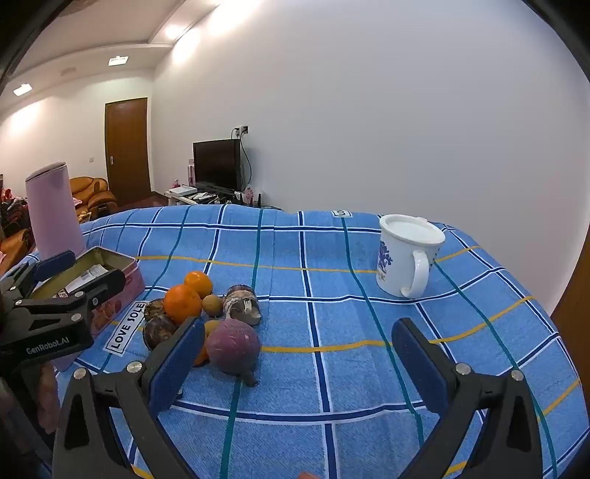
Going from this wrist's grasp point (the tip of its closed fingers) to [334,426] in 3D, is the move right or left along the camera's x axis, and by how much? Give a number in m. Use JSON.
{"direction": "right", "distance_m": 0.028}

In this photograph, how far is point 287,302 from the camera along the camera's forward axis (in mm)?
282

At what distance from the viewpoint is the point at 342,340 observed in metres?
0.226

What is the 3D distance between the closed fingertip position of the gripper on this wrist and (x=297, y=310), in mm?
144

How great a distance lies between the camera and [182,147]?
7.896 feet

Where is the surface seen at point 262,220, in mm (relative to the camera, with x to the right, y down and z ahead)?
(-63, -59, 401)

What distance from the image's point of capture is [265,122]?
1.499 m

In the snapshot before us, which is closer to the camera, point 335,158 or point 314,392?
point 314,392

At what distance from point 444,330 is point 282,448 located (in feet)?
0.765

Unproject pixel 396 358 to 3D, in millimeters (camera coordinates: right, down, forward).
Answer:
(101, 107, 199)

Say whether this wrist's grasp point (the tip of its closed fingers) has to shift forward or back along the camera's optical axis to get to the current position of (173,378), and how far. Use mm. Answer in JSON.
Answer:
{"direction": "back", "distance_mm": 60}

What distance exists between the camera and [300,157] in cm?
142.9

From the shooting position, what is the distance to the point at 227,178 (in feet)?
5.870

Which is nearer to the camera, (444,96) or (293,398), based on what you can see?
(293,398)

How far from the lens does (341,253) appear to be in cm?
37.9

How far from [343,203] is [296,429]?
1321mm

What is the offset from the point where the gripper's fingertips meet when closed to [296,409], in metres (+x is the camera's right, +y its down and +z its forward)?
(-0.002, 0.093, 0.028)

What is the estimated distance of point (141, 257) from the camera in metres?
0.348

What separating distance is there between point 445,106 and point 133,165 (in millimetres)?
4512

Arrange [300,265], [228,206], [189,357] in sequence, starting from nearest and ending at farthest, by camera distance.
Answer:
[189,357], [300,265], [228,206]

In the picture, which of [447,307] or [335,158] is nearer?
[447,307]

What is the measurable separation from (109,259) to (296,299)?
33.3cm

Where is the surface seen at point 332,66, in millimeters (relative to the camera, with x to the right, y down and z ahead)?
(212, -1149, 1026)

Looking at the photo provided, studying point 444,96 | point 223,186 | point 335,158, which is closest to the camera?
point 444,96

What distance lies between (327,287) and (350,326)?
0.270 ft

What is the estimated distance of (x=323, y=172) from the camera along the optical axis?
1359 mm

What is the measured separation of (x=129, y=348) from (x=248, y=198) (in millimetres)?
1575
